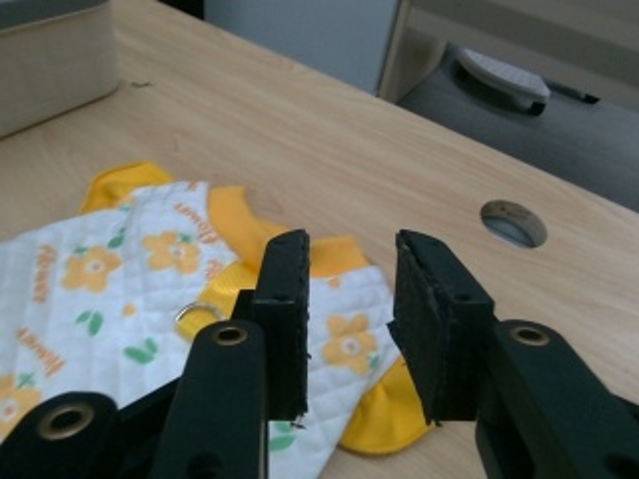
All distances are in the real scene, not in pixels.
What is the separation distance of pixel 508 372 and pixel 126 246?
0.21m

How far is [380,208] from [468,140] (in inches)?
5.32

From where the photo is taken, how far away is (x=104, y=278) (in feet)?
0.71

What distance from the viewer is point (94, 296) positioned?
211mm

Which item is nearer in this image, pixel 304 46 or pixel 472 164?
pixel 472 164

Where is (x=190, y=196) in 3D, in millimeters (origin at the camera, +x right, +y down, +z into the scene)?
(-75, -25, 252)

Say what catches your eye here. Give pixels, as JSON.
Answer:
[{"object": "small metal ring", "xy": [196, 318]}]

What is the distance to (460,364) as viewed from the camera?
2.93 inches

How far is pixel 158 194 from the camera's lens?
25.6cm

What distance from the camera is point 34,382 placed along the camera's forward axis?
0.18 m

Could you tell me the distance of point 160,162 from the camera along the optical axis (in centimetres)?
31.1

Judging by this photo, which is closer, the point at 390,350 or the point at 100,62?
the point at 390,350

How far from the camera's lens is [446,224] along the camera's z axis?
1.008ft

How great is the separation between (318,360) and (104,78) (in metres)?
0.29

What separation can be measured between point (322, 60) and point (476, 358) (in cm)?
149.6

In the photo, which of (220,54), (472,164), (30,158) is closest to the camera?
(30,158)

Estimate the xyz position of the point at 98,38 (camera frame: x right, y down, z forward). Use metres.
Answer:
(-0.164, -0.150, 0.320)

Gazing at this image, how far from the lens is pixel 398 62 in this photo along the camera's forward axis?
137.8cm
